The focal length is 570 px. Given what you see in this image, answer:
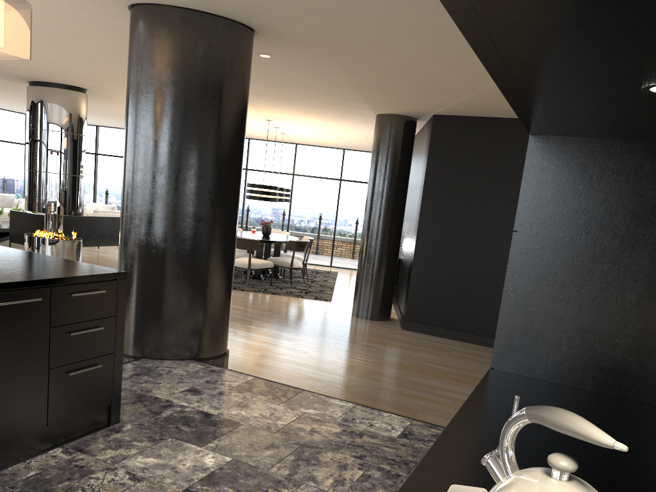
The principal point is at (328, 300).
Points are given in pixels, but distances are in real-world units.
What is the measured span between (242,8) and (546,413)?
146 inches

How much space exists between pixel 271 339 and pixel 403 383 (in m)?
1.67

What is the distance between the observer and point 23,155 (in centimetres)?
1350

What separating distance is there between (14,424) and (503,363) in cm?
211

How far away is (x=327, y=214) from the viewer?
13.2 m

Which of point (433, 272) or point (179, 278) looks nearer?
point (179, 278)

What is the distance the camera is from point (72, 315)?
2.71 meters

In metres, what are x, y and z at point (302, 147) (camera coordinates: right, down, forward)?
(-0.58, -3.50, 12.98)

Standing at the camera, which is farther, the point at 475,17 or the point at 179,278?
the point at 179,278

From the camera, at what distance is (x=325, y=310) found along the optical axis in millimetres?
8116

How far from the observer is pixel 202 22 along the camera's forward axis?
12.9 ft

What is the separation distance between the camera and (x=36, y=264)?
287cm

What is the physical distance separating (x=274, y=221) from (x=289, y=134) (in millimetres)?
2536

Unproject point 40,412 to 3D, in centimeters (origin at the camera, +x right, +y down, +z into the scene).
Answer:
(-134, 52, 264)

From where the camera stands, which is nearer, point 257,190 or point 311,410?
point 311,410

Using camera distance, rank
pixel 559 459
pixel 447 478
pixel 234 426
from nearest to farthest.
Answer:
pixel 559 459, pixel 447 478, pixel 234 426

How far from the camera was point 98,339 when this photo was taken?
9.47ft

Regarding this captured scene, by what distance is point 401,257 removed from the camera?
9001mm

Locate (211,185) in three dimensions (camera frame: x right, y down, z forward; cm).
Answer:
(-86, -85, 420)

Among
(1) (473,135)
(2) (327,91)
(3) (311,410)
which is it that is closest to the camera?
(3) (311,410)

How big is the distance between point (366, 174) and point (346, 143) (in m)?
1.49

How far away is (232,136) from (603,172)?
3.02m

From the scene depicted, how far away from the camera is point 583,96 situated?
1.26 meters
